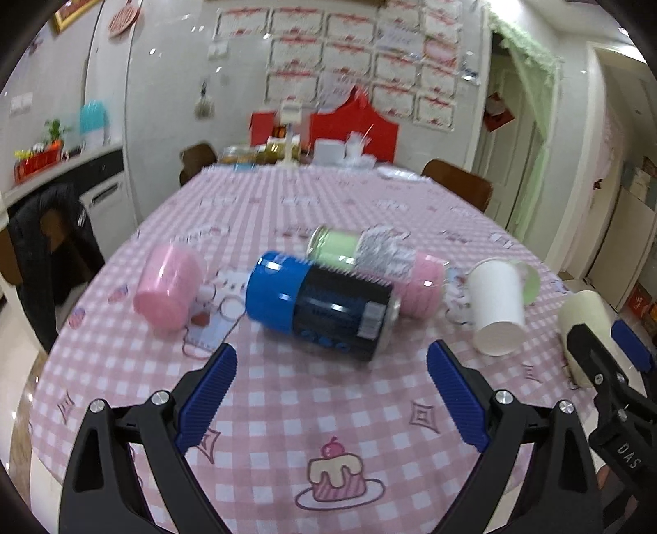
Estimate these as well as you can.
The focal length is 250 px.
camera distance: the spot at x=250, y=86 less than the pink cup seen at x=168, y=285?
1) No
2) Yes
1
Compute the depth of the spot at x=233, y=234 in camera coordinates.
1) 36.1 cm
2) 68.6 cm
1
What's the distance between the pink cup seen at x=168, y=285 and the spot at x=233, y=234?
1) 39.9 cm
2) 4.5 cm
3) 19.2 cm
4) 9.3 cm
3
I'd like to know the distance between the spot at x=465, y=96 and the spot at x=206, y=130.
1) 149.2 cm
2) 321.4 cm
1
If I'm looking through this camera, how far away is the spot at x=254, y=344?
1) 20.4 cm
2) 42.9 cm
1
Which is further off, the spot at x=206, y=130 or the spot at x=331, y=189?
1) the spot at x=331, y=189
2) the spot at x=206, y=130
2
